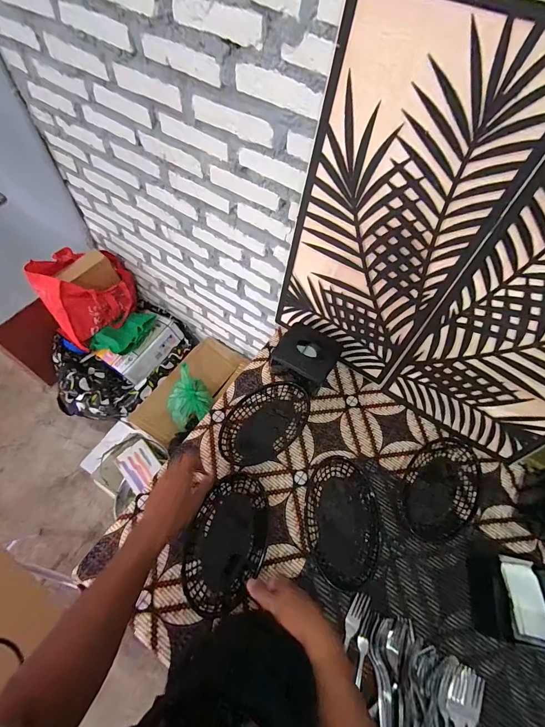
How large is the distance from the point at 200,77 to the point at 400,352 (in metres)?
0.65

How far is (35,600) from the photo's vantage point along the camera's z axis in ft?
3.12

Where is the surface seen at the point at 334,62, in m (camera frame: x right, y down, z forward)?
(0.086, -0.417, 0.461)

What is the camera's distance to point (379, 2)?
1.312ft

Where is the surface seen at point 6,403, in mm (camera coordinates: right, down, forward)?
(-1348, 201, 1683)

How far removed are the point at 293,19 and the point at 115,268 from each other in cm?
113.6

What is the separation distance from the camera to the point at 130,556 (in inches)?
17.33

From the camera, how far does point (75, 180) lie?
1216 millimetres

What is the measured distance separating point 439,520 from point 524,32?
712 mm

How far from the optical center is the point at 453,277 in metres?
0.54

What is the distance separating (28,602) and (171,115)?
1.33m

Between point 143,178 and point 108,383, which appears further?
point 108,383

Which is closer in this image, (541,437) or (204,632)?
(204,632)

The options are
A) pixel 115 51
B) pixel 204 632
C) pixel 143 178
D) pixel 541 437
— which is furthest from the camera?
pixel 143 178

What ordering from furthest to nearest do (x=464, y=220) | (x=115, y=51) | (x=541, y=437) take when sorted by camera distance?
(x=115, y=51)
(x=541, y=437)
(x=464, y=220)

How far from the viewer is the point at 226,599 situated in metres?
0.55

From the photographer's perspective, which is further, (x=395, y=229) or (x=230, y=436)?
(x=230, y=436)

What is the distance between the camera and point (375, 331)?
699mm

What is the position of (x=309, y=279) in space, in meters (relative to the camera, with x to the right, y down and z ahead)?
(0.079, -0.179, 0.710)

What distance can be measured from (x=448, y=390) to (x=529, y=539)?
0.32 metres

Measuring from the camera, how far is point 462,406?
682 mm

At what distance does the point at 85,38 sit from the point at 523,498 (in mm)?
1361

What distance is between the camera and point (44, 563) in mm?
1301
